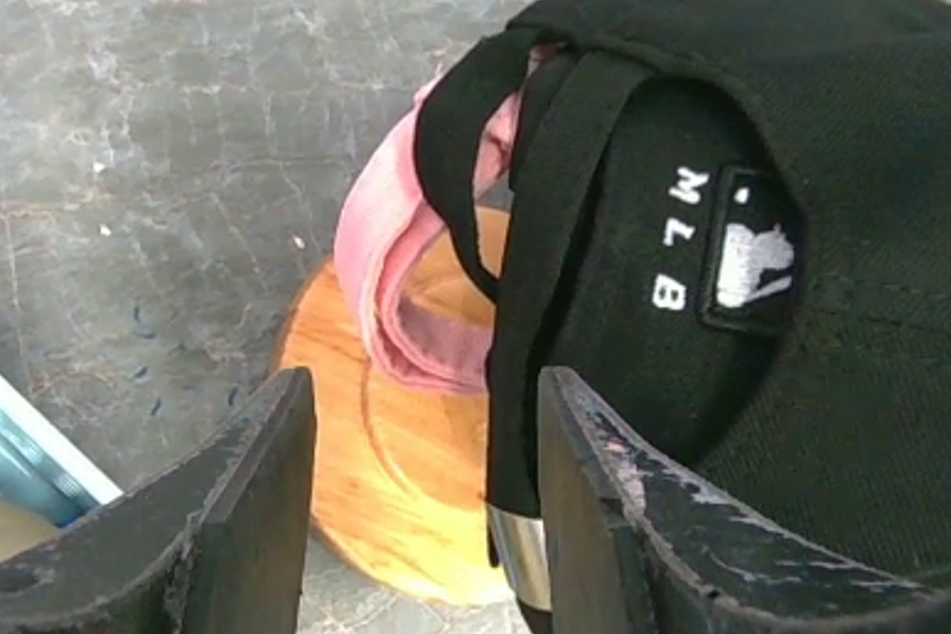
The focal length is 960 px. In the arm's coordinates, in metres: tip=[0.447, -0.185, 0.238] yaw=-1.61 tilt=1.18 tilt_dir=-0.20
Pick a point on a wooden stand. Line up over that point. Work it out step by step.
Wooden stand: at (399, 463)
Spot straight below the gripper: (201, 474)
Gap right in the image: about 0.067 m
Gap up in the image: about 0.004 m
Image right, in the arm's axes = (cos(yaw), sin(yaw)) = (cos(-1.61), sin(-1.61)) = (-0.039, -0.999)
Image up, in the arm's axes = (-sin(yaw), cos(yaw)) = (0.999, -0.039)
Move = gap right * image right + gap up * image up = 0.067 * (-0.039, -0.999) + 0.004 * (0.999, -0.039) = (0.001, -0.067) m
Goal = tip + move = (0.447, -0.185) + (0.001, -0.067) = (0.448, -0.252) m
Length of the move = sqrt(0.001^2 + (-0.067)^2) = 0.067 m
Already lined up (within 0.02 m)? 0.067 >= 0.02, so no
